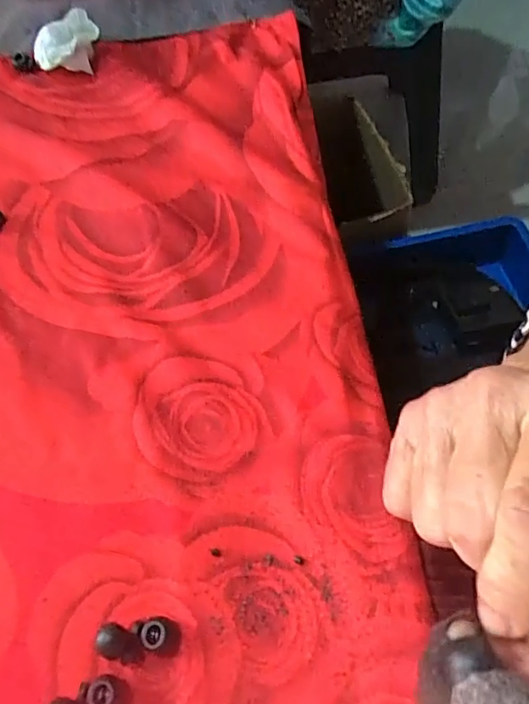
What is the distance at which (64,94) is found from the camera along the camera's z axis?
441 mm

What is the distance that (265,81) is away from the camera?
42.1cm

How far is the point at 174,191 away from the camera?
372mm

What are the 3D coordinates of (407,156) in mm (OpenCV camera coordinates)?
(270, -370, 1018)

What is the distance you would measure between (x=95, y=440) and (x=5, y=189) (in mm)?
217

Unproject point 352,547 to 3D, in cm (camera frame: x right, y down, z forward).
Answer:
(4.2, 9.4, 25.5)

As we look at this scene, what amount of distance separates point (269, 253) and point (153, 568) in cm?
19.8

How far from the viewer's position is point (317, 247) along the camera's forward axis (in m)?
0.343

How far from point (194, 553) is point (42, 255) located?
0.728ft

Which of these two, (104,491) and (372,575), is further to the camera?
(104,491)

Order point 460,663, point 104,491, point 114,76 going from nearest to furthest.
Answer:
1. point 460,663
2. point 104,491
3. point 114,76

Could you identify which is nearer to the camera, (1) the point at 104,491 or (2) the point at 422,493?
(2) the point at 422,493

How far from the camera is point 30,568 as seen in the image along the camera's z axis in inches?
10.50

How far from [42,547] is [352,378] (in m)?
0.186

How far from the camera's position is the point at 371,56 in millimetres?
754

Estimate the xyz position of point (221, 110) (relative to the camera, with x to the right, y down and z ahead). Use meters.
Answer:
(-0.033, -0.187, 0.416)

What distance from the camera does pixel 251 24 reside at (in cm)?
45.9

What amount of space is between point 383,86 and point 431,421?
31.14 inches

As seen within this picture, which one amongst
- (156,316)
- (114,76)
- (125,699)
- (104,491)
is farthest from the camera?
(114,76)

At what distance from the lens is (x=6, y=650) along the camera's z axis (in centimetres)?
25.1

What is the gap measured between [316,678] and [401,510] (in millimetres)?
96

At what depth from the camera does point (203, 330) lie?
0.319 meters

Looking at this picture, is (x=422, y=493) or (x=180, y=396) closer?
(x=422, y=493)
